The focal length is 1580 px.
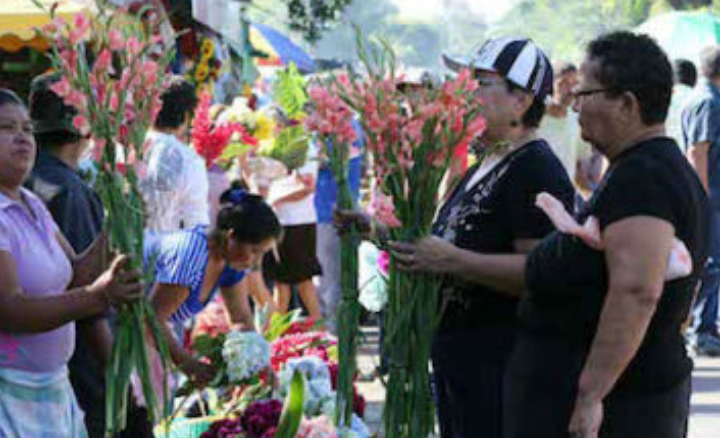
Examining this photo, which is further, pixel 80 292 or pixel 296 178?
pixel 296 178

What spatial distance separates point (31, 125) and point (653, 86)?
172 centimetres

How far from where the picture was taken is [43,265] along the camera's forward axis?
4209mm

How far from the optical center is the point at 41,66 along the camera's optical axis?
1405 cm

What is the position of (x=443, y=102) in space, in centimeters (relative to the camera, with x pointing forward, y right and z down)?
(474, 25, -35)

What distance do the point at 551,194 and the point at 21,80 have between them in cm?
1060

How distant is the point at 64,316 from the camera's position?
4.02 metres

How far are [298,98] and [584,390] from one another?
7043 millimetres

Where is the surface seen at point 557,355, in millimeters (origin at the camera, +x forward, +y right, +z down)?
(4257, 525, 363)

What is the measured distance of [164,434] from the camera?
6690 millimetres

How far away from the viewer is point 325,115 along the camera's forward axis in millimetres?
4896

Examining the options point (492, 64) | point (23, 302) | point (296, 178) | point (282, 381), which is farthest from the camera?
point (296, 178)

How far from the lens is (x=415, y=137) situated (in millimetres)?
4785

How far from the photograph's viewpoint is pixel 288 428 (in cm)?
542

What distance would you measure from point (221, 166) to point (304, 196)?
1.65 m

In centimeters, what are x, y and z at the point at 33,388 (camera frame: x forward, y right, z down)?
(414, -86, 45)

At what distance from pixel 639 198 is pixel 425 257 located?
2.69 ft

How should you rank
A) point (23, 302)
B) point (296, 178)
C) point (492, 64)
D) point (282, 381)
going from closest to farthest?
point (23, 302) < point (492, 64) < point (282, 381) < point (296, 178)

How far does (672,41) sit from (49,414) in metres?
16.9

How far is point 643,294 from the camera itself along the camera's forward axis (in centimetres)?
402

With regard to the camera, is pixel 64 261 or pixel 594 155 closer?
pixel 64 261

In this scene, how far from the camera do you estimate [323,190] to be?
12178mm

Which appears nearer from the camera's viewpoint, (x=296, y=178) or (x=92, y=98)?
(x=92, y=98)
